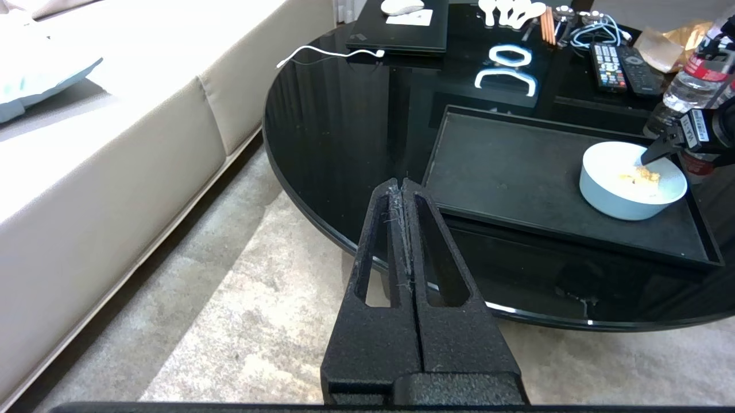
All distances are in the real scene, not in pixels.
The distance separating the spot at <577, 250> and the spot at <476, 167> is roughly 18.0 centimeters.
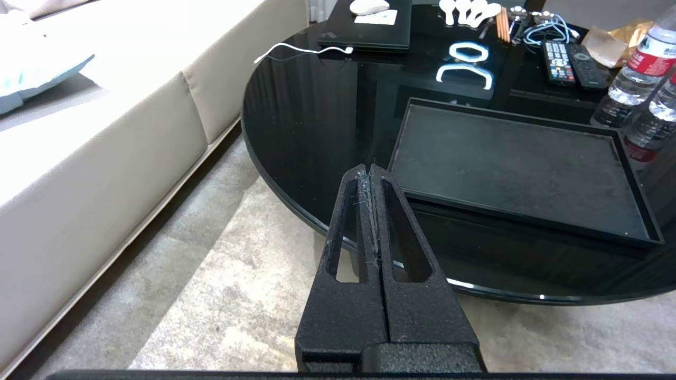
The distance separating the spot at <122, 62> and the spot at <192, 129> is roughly 22.7 centimeters.
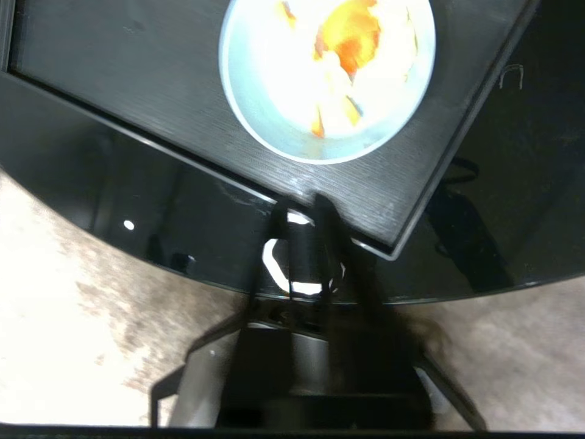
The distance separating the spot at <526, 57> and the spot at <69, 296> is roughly 109.6 centimeters.
